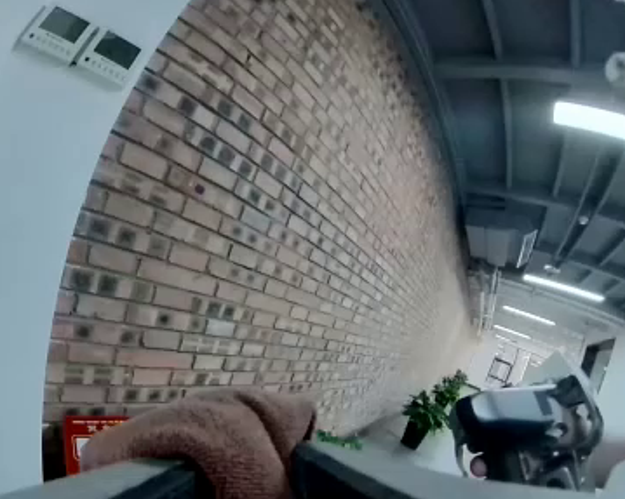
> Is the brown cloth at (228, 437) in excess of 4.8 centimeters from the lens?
Yes.
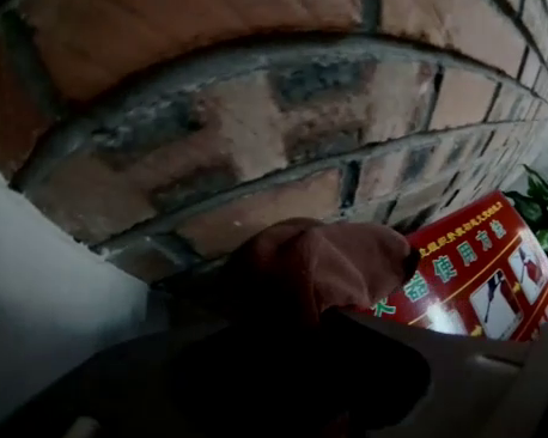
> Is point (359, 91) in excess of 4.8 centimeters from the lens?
Yes.
